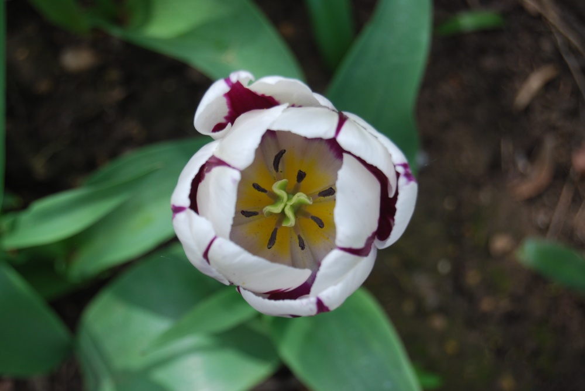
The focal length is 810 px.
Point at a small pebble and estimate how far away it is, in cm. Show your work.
Location: (78, 59)
Opposite edges: (59, 60), (99, 58)
Size in pixels = √((99 − 59)² + (60 − 58)²) = 40 px
True size ≈ 1.6 cm
Distance = focal length × true size / size in pixels = 810 × 1.6 / 40 = 32.4 cm
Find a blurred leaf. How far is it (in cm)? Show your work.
Location: (136, 211)
Opposite edges: (75, 280), (192, 138)
Size in pixels = √((192 − 75)² + (280 − 138)²) = 184 px
True size ≈ 5.7 cm
Distance = focal length × true size / size in pixels = 810 × 5.7 / 184 = 25.1 cm
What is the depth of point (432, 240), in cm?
34.0
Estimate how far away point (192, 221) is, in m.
0.197
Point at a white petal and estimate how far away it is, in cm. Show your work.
Location: (403, 185)
Opposite edges: (363, 120), (405, 228)
Size in pixels = √((405 − 363)² + (228 − 120)²) = 116 px
True size ≈ 2.9 cm
Distance = focal length × true size / size in pixels = 810 × 2.9 / 116 = 20.2 cm
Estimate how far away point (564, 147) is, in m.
0.365
